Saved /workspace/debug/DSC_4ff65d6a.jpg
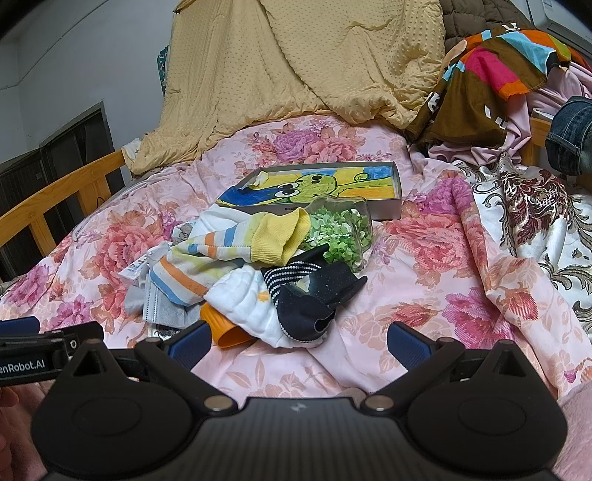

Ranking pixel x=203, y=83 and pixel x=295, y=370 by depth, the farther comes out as pixel x=203, y=83.
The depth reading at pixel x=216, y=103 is 86.3 centimeters.
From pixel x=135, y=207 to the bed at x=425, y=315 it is 56.2 centimeters.
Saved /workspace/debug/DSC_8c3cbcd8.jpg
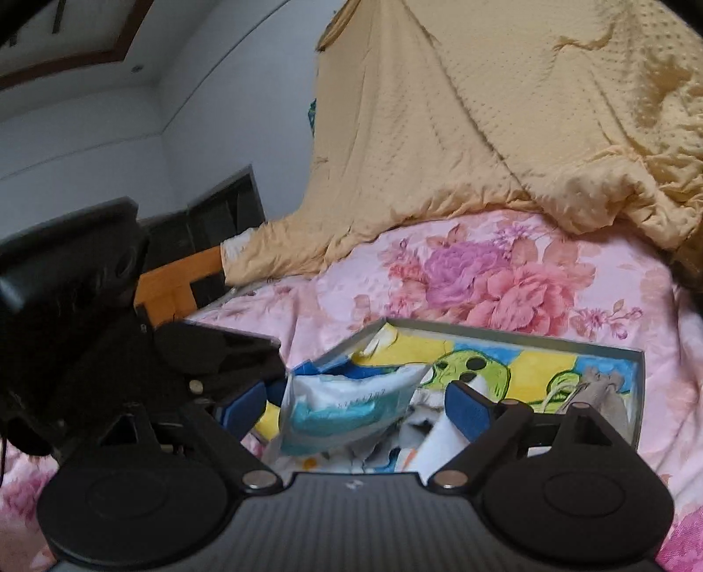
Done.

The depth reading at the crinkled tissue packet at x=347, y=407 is 17.7 centimeters.
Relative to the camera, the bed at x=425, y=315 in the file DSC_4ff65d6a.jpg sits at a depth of 25.6 centimeters.
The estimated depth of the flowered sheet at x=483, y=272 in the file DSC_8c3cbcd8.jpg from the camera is 43.9 centimeters.
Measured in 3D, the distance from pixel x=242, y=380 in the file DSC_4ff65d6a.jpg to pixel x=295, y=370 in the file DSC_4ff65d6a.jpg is 5.1 centimeters.
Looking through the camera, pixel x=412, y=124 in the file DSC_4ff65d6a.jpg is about 58.9 centimeters away.
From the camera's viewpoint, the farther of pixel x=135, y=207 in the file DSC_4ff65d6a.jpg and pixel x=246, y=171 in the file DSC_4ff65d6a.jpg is pixel x=246, y=171 in the file DSC_4ff65d6a.jpg.
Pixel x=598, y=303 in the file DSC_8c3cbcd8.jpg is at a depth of 32.2 centimeters.
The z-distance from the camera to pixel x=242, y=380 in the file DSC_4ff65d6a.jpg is 23.3 centimeters.
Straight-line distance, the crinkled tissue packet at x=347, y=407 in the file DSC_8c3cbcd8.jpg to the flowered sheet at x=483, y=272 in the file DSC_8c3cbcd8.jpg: 33.8 centimeters.
